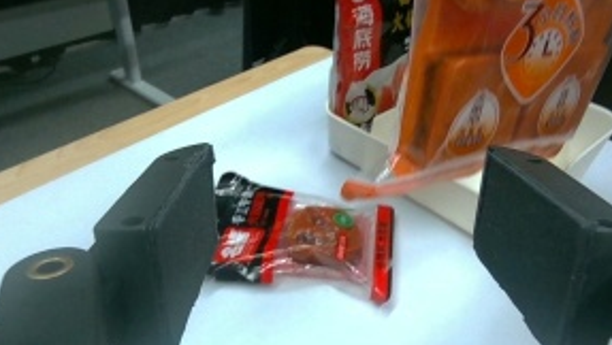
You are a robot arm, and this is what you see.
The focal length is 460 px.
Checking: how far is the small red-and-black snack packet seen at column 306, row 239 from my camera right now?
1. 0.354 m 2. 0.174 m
1.

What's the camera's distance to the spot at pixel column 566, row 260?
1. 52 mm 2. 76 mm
2.

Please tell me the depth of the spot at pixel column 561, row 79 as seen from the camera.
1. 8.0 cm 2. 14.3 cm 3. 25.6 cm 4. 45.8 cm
3.

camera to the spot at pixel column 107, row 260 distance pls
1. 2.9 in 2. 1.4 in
1.

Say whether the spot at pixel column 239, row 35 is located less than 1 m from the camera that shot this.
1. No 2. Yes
1.

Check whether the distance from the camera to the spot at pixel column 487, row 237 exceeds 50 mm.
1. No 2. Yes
2.

